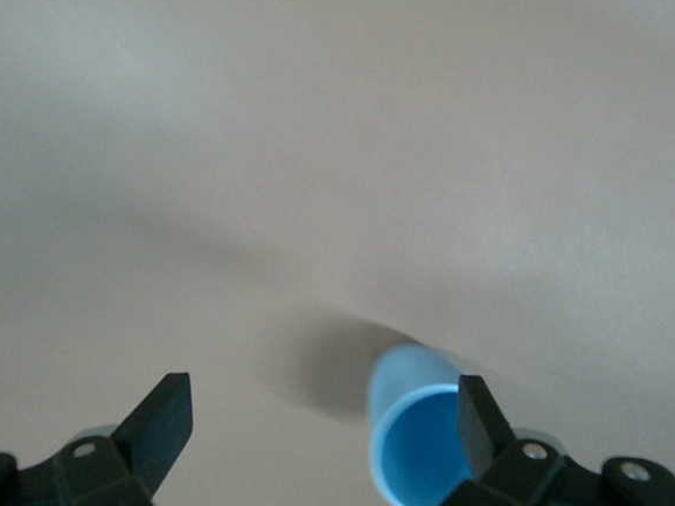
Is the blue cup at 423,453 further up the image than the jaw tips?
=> no
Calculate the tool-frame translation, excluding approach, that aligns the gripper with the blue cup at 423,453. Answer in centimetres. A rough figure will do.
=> 5 centimetres to the right; 9 centimetres down
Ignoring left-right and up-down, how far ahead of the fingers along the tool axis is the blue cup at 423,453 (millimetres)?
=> about 112 millimetres
